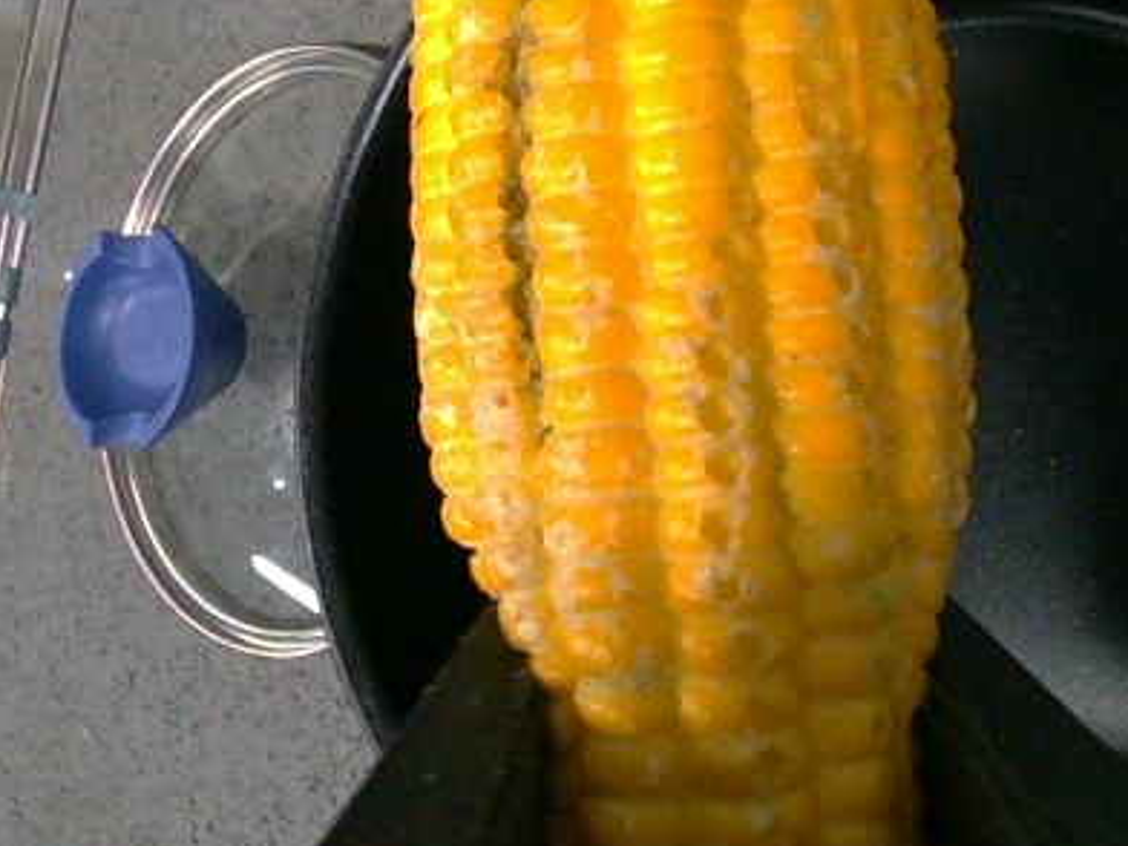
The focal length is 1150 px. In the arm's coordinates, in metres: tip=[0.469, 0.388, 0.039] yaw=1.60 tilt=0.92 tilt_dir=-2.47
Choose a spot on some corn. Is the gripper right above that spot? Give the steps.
Corn: at (674, 197)
Going straight down, the gripper lands at: (1092, 558)
Offset right in the picture ≈ 0.014 m (measured in the arm's xy plane; from this camera angle, the point appears left of the landing spot)
Offset up in the picture ≈ 0.028 m
Picture right, in the arm's axes = (cos(yaw), sin(yaw)) = (cos(1.60), sin(1.60)) = (-0.029, 1.000)
Picture up, in the arm's axes = (-sin(yaw), cos(yaw)) = (-1.000, -0.029)
Move = offset right × picture right + offset up × picture up = 0.014 × (-0.029, 1.000) + 0.028 × (-1.000, -0.029) = (-0.028, 0.013) m
New position = tip + move = (0.469, 0.388) + (-0.028, 0.013) = (0.441, 0.401) m
Length of the move = √((-0.028)² + 0.013²) = 0.031 m
Lined up (within 0.02 m)? 0.031 ≥ 0.02, so no
